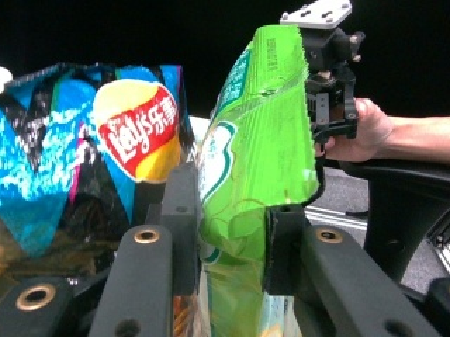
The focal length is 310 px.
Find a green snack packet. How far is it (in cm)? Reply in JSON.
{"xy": [258, 176], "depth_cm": 7.8}
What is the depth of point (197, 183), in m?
0.094
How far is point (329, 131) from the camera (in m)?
0.248
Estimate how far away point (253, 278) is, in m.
0.086
